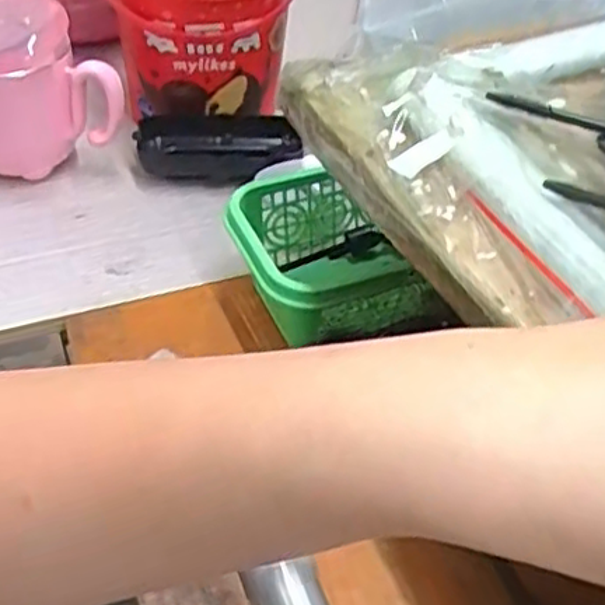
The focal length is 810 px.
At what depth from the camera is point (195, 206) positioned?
1.643 ft

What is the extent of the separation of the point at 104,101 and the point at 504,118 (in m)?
0.276

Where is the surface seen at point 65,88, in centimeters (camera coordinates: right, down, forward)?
(-14.5, -13.0, 48.2)

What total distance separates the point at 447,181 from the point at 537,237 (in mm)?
43

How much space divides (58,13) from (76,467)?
1.199 feet

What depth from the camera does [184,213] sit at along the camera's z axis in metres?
0.497

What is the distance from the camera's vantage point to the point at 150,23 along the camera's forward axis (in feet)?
1.597

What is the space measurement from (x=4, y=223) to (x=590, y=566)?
42.5 cm

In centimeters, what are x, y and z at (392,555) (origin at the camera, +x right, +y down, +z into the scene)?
(3.6, 10.3, 33.9)

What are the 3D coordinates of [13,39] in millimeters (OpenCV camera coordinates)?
(-167, -152, 455)

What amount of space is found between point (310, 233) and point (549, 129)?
0.570 feet

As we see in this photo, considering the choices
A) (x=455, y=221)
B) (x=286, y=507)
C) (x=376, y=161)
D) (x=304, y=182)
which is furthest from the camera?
(x=304, y=182)

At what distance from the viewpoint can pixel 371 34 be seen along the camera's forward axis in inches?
17.93

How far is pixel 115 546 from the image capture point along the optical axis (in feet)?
0.596

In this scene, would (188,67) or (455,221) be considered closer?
(455,221)

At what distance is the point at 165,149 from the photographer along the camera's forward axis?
53.6 centimetres

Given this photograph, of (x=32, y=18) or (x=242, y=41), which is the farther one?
(x=242, y=41)

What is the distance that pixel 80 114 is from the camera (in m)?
0.495

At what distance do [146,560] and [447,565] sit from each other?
18.4 cm

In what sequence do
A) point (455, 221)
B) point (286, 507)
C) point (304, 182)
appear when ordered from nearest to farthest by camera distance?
point (286, 507) < point (455, 221) < point (304, 182)

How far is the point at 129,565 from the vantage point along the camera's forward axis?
0.623ft

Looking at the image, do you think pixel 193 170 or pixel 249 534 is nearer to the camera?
pixel 249 534

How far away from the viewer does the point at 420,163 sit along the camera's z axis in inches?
11.87
